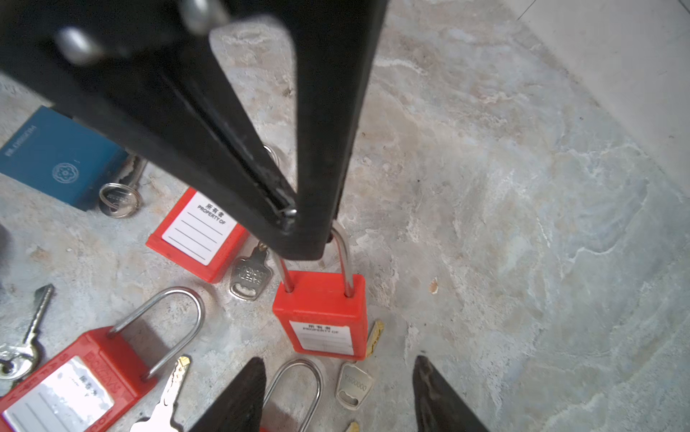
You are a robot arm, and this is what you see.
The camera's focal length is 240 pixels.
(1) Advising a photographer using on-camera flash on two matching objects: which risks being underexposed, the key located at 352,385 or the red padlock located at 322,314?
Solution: the key
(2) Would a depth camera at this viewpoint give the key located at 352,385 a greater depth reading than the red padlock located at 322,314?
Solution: yes
